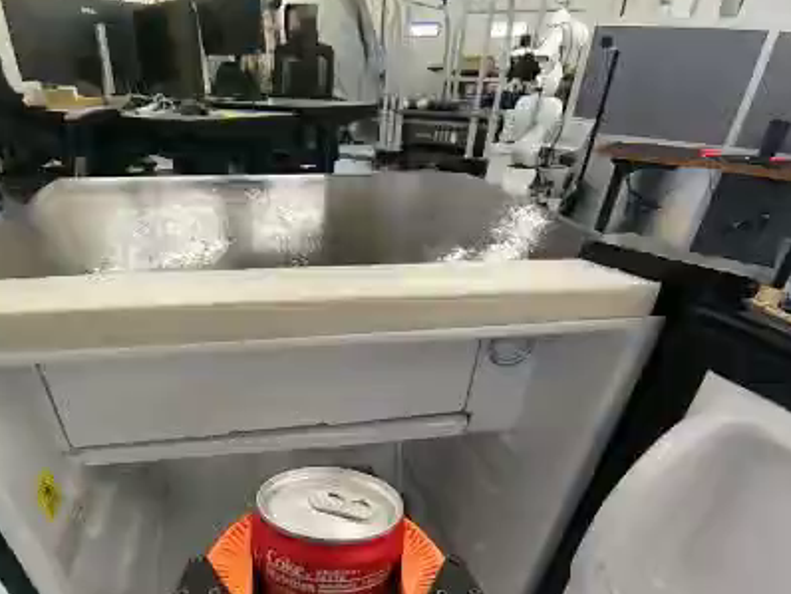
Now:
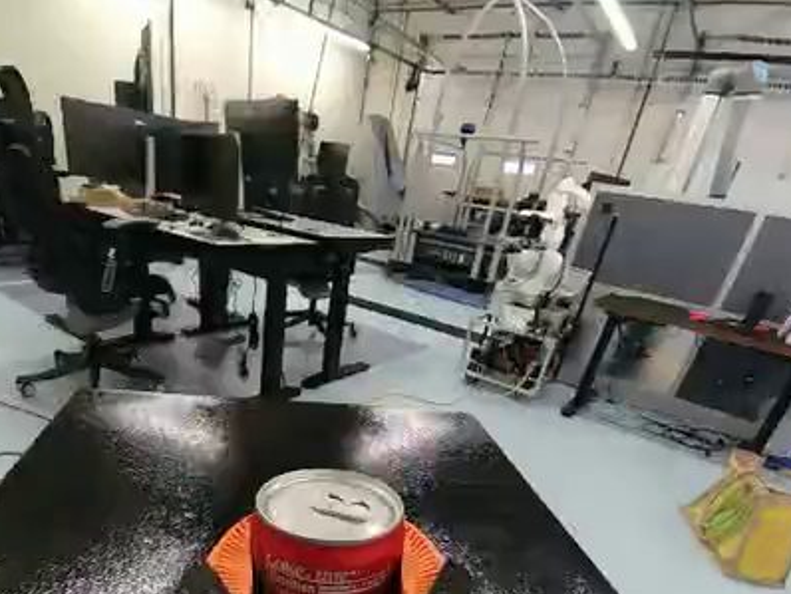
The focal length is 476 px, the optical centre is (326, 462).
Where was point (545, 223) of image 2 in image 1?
[541, 62]
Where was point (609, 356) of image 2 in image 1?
[617, 214]
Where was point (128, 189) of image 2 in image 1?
[85, 90]
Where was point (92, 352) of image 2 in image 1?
hidden
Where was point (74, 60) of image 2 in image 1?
out of view
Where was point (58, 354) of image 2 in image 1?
hidden
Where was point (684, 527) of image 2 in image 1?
hidden
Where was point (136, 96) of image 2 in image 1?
out of view
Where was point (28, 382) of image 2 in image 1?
hidden
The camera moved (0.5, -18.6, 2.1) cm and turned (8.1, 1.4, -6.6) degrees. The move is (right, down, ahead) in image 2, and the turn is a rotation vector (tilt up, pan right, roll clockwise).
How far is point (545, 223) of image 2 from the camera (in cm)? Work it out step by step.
In image 1: (541, 62)
Lens distortion: too large to triangulate
Estimated depth ≈ 247.3 cm
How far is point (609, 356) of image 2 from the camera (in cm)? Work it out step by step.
In image 1: (617, 214)
Lens distortion: small
Corrected for the turn = (617, 214) rotated by (-8.1, -1.4, 6.6) degrees = (607, 328)
Shift in y = 328 - 356 = -28 px
Pixels from centre = 328 - 462 = -134 px
Depth = (focal length × move down - pixels from centre × move ahead) / shift = (476 × (-18.6) - (-134) × 2.1) / (-28) = (-8853.6 - (-281.4)) / (-28) = -8572.2 / (-28) = 306.2 cm
